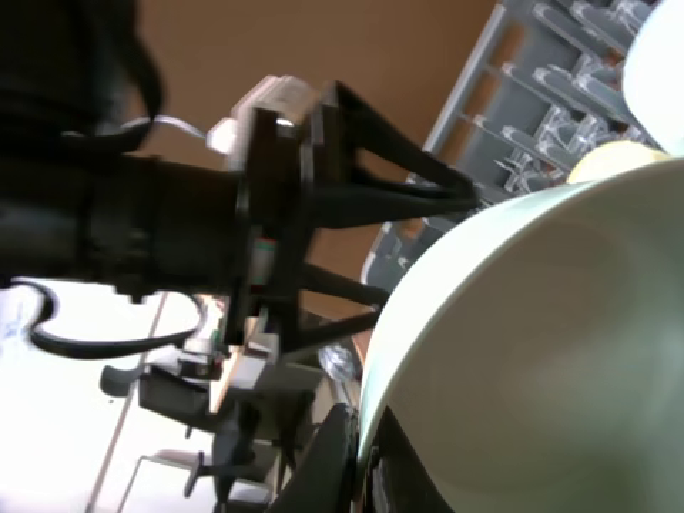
(1) From the camera's point of view, is the spot at (473, 56) more than 100cm away? (Y/N)
Solution: N
(2) From the camera's point of view, is the spot at (223, 489) more than 100cm away? (Y/N)
Solution: Y
(3) From the camera's point of view, is the spot at (36, 449) more than 360cm away? (Y/N)
Solution: N
(4) From the camera's point of view, is the spot at (344, 445) more than 4.6cm away? (Y/N)
Solution: Y
(5) From the camera's point of view, is the spot at (436, 36) more than 130cm away? (Y/N)
Solution: N
(6) From the camera's point of view, is the spot at (153, 482) more than 200cm away? (Y/N)
Solution: Y
